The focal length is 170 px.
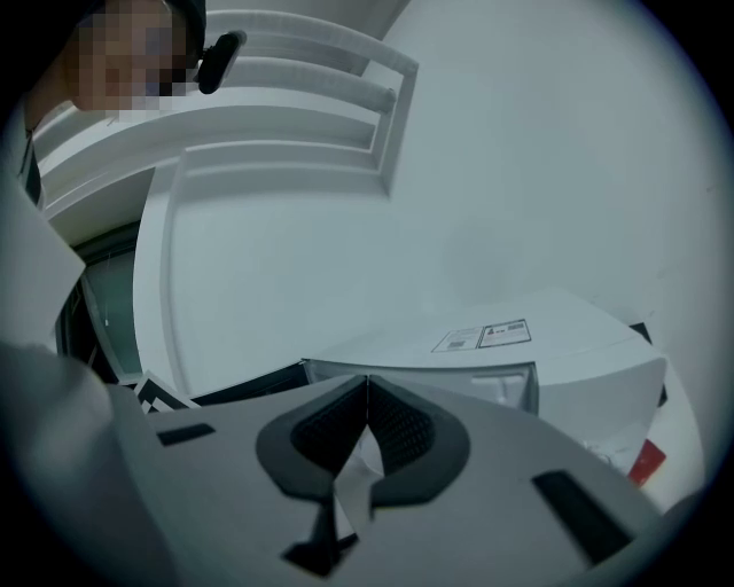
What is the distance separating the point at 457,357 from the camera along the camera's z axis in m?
0.129

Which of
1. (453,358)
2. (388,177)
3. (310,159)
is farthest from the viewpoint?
(388,177)

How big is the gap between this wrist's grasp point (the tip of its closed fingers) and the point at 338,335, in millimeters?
450

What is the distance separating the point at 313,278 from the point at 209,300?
12.85 inches

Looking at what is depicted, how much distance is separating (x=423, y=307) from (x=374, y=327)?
0.786 feet

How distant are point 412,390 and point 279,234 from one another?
600 millimetres

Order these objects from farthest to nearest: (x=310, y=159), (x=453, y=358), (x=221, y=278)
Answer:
(x=310, y=159) > (x=221, y=278) > (x=453, y=358)

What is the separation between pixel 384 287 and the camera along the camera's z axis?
0.650 metres

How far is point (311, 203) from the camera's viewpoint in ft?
1.985

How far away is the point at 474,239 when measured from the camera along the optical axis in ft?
1.522

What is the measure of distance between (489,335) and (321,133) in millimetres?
1057

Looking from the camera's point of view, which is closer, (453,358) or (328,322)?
(453,358)

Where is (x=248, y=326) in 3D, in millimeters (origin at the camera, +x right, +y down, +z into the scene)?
(-343, 101, 434)

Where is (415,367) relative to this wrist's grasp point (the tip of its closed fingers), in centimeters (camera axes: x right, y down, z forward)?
(4.8, 1.3, 3.3)

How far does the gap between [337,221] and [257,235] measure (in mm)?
293

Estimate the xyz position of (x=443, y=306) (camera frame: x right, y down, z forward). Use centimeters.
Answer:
(27.8, 5.8, 61.0)

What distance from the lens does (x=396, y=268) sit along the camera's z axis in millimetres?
692

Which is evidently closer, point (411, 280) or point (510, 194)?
point (510, 194)

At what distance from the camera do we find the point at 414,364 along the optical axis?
145mm

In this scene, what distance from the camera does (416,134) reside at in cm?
53.7

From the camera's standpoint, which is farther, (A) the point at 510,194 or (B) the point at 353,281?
(B) the point at 353,281

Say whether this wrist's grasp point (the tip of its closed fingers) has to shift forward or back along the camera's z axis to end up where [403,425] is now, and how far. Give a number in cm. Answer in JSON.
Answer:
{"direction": "back", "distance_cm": 3.6}

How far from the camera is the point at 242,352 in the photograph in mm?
411

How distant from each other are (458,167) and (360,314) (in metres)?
0.585

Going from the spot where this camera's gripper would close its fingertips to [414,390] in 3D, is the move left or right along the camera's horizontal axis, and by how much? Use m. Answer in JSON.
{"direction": "right", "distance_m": 0.032}

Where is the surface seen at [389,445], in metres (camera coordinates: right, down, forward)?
(0.012, 0.086, 0.078)

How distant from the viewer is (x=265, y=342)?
1.460 feet
